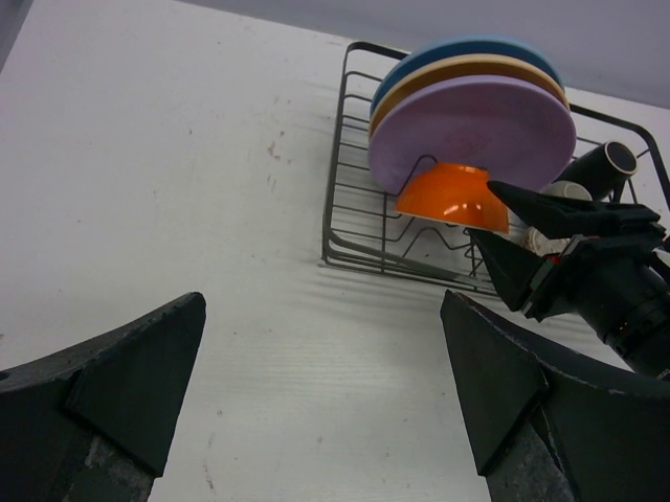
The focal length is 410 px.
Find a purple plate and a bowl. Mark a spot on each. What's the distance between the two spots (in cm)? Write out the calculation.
Purple plate: at (500, 124), depth ~ 36.9 cm
Bowl: at (450, 194), depth ~ 38.1 cm
Difference across the image ~ 7.5 cm
Depth difference = 38.1 - 36.9 = 1.2 cm
Total distance = sqrt(difference across the image**2 + depth difference**2) = sqrt(7.5**2 + 1.2**2) = 7.6 cm
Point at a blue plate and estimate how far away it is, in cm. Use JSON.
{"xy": [477, 44], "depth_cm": 34.8}
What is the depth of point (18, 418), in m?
0.065
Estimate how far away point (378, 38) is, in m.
0.638
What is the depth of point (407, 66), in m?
0.375
